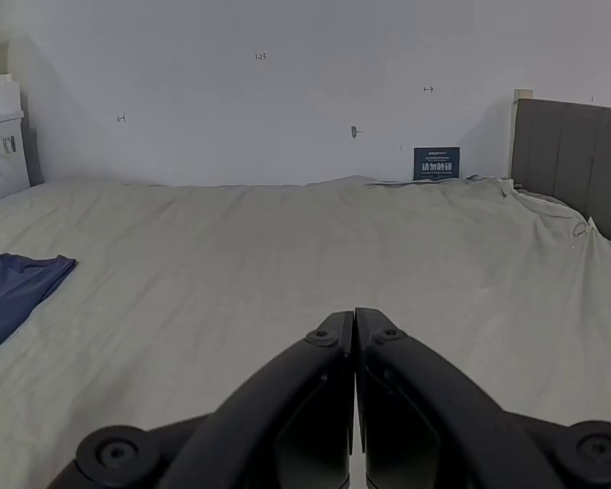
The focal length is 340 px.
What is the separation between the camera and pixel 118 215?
36.47 inches

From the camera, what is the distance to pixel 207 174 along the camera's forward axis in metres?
1.293

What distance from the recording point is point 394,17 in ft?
3.106

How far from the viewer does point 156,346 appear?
1.514 feet

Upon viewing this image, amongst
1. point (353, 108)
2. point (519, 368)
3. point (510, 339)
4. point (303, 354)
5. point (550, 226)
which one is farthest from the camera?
point (353, 108)

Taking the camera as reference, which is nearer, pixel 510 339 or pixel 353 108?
pixel 510 339

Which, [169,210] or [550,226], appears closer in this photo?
[550,226]

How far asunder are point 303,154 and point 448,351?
945 mm

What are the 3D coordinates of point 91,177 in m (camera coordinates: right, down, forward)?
(-1.009, -0.249, 1.379)

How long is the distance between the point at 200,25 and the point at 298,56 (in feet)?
1.345

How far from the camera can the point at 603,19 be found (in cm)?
77.1

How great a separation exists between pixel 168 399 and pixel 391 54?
1.147 metres

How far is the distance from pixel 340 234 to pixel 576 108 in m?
0.670

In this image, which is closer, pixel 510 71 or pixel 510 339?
pixel 510 339

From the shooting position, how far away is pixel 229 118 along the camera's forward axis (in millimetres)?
1185

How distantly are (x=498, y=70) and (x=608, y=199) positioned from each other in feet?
2.368

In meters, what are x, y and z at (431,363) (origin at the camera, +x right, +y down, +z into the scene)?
(0.029, 0.030, 0.077)

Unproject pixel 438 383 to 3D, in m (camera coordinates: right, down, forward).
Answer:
(0.028, 0.033, 0.069)

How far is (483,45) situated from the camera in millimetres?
936

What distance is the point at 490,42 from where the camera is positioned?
92.6 cm

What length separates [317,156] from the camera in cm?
120.2

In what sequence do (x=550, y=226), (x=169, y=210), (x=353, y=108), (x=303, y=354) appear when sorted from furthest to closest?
1. (x=353, y=108)
2. (x=169, y=210)
3. (x=550, y=226)
4. (x=303, y=354)

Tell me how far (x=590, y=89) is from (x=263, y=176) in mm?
1391
